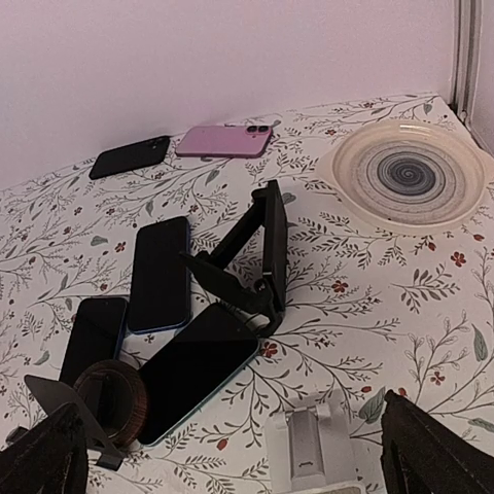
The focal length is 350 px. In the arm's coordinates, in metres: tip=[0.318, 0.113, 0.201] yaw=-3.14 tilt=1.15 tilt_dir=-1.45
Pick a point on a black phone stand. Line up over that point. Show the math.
Black phone stand: pixel (208, 267)
Where the gripper would land: (293, 456)
Gap right in the image ~ -0.055 m
Gap up in the image ~ 0.155 m
Image right, in the arm's axes = (cos(yaw), sin(yaw)) = (cos(-3.14), sin(-3.14)) = (-1.000, -0.002)
Image up, in the arm's axes = (-sin(yaw), cos(yaw)) = (0.002, -1.000)
Move = gap right * image right + gap up * image up = -0.055 * (-1.000, -0.002) + 0.155 * (0.002, -1.000) = (0.055, -0.155) m
Goal = tip + move = (0.318, 0.113) + (0.055, -0.155) = (0.373, -0.042) m
Distance to move = sqrt(0.055**2 + (-0.155)**2) = 0.164 m
Lined up to begin with (within 0.02 m)? 0.164 >= 0.02, so no
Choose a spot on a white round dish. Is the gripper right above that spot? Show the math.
White round dish: pixel (409, 175)
Where the gripper would land: (293, 456)
Gap right in the image ~ 0.166 m
Gap up in the image ~ 0.273 m
Image right, in the arm's axes = (cos(yaw), sin(yaw)) = (cos(-3.14), sin(-3.14)) = (-1.000, -0.002)
Image up, in the arm's axes = (-sin(yaw), cos(yaw)) = (0.002, -1.000)
Move = gap right * image right + gap up * image up = 0.166 * (-1.000, -0.002) + 0.273 * (0.002, -1.000) = (-0.165, -0.273) m
Goal = tip + move = (0.318, 0.113) + (-0.165, -0.273) = (0.153, -0.160) m
Distance to move = sqrt((-0.165)**2 + (-0.273)**2) = 0.319 m
Lined up (within 0.02 m)? 0.319 >= 0.02, so no
